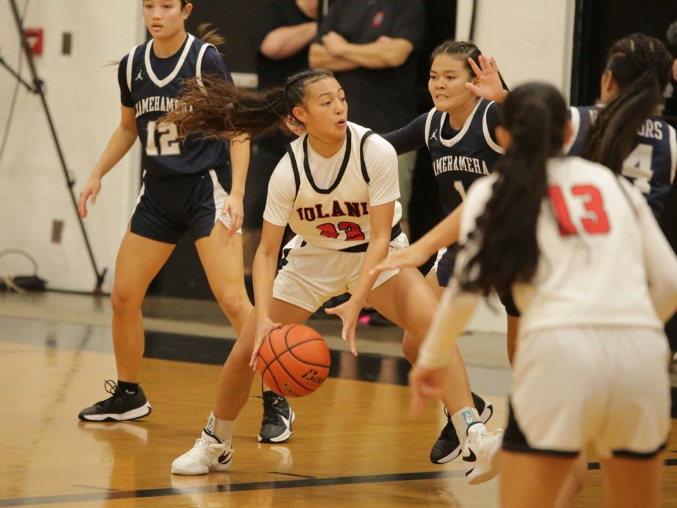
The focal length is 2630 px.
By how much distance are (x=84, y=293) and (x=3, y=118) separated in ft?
6.38

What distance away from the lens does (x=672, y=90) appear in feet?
52.7

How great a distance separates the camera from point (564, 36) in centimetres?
1738

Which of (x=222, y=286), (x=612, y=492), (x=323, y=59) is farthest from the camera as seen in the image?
(x=323, y=59)

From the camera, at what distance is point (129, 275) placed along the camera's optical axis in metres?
11.3

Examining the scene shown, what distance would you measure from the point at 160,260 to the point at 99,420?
77 cm

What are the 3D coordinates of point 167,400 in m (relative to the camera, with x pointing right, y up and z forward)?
(-0.83, -0.71, 12.67)

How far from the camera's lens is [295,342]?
9.11m

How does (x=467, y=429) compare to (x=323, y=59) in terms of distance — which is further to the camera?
(x=323, y=59)

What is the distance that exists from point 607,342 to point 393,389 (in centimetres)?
805

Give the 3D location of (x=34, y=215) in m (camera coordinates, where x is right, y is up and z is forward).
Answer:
(-2.63, 0.33, 22.71)

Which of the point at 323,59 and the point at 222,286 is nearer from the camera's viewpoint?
the point at 222,286

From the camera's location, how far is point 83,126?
22.0 m

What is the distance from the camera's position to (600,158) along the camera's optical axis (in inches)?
300

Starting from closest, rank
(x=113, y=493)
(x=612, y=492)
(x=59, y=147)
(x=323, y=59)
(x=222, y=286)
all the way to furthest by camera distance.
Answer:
(x=612, y=492) < (x=113, y=493) < (x=222, y=286) < (x=323, y=59) < (x=59, y=147)

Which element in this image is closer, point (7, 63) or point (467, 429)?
point (467, 429)

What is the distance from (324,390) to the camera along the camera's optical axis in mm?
13518

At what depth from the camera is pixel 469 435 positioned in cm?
901

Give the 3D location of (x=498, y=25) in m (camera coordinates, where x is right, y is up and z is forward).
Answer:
(1.08, 1.55, 17.77)

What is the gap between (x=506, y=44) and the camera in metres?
17.7

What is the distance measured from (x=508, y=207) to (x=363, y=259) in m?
4.19

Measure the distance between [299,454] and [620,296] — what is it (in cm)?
475

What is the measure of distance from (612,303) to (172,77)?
5901mm
